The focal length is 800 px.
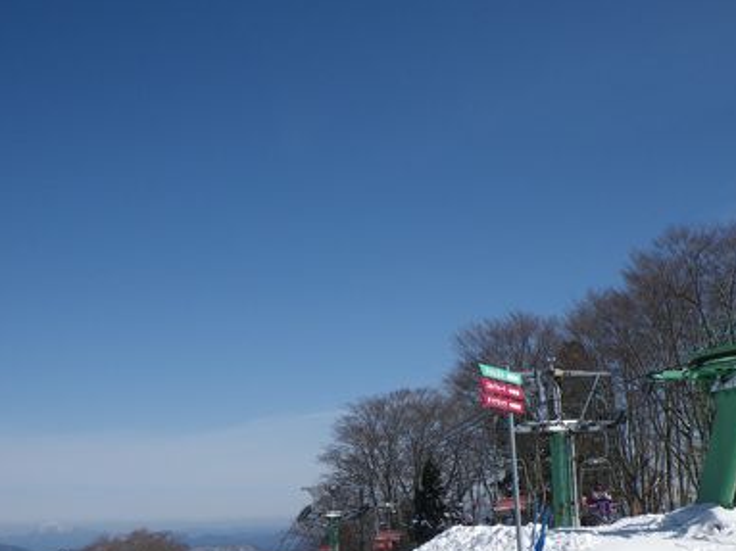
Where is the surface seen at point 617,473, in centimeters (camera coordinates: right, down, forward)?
(1190, 942, 3676)

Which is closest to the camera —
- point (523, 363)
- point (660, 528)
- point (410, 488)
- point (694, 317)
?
point (660, 528)

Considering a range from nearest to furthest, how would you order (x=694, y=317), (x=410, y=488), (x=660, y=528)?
(x=660, y=528) < (x=694, y=317) < (x=410, y=488)

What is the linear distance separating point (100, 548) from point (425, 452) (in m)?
22.4

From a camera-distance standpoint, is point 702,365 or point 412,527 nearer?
point 702,365

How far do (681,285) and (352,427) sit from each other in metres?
23.3

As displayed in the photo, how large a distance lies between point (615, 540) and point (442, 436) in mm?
29839

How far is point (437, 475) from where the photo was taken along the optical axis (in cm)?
3990

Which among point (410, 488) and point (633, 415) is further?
point (410, 488)

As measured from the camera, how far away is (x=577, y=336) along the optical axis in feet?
114

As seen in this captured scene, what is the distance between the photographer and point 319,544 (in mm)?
43804

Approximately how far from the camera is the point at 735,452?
737 inches

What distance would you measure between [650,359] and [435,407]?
16.7 m

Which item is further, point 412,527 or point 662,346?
point 412,527

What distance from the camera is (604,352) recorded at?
33248 millimetres

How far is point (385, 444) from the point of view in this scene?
1844 inches

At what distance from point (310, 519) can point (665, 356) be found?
1705 cm

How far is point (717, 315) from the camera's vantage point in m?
29.6

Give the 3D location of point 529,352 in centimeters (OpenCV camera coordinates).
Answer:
(763, 364, 3709)

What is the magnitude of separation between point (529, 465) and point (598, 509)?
12.0m

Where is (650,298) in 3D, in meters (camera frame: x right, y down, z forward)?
(11.08, 0.91, 30.69)

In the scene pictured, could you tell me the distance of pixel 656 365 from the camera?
102 ft

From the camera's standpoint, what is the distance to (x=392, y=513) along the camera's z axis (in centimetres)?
4440
